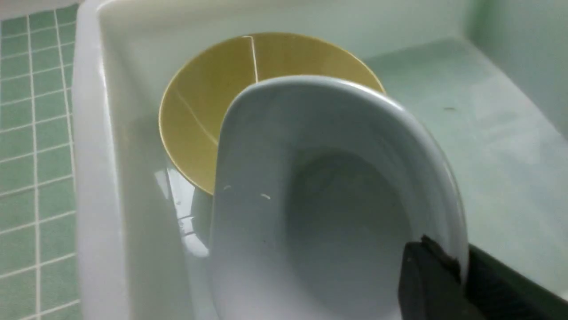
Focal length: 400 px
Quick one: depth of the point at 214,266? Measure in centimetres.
It's roughly 20.7 centimetres from the lens.
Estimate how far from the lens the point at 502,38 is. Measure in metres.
0.523 metres, roughly.
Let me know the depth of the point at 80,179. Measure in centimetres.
Its depth is about 30.0 centimetres.
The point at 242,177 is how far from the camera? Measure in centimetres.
21.5 centimetres from the camera.
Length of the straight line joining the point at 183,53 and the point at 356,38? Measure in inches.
Looks like 9.2 inches.
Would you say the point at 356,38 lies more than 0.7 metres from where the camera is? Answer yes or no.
no
